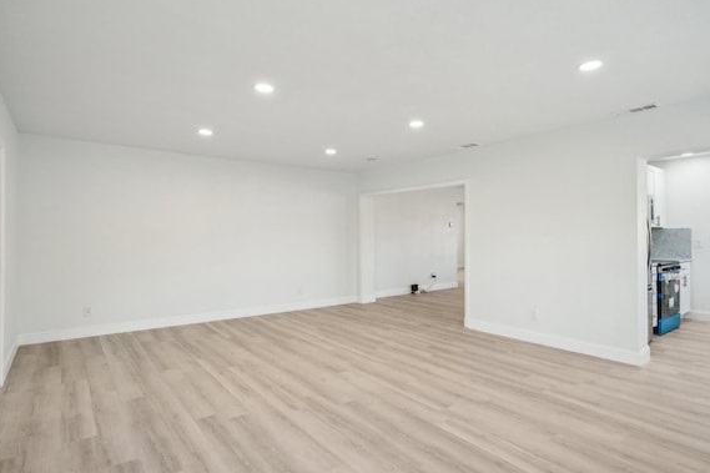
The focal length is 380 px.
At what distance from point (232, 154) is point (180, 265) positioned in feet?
6.07

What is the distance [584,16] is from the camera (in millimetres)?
2063

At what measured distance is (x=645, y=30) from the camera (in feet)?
7.16

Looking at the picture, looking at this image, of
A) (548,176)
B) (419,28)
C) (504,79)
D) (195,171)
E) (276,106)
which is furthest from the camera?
(195,171)

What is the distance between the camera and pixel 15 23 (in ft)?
7.43

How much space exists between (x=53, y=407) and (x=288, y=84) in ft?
10.4

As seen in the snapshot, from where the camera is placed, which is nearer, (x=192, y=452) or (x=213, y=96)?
(x=192, y=452)

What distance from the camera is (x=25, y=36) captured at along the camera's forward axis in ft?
7.94

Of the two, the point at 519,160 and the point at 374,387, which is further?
the point at 519,160

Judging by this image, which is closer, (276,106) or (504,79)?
(504,79)

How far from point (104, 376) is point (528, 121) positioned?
4.99 metres

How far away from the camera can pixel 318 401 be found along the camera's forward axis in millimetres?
3041

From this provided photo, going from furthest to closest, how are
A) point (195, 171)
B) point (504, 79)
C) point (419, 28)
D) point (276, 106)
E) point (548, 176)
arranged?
1. point (195, 171)
2. point (548, 176)
3. point (276, 106)
4. point (504, 79)
5. point (419, 28)

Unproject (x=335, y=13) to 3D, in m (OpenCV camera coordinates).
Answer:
(-0.11, -1.23, 2.09)

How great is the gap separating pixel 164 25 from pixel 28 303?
14.2 ft

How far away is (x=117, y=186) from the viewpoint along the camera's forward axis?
5.33 meters

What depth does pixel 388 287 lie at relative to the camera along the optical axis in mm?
8317

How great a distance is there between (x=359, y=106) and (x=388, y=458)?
2923 millimetres

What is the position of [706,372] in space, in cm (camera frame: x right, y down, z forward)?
(338, 131, 346)

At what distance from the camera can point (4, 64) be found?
2.82m

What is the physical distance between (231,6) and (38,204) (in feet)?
14.3

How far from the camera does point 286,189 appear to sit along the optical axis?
22.2 feet

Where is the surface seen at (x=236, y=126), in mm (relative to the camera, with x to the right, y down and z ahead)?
(-1341, -1248, 4350)
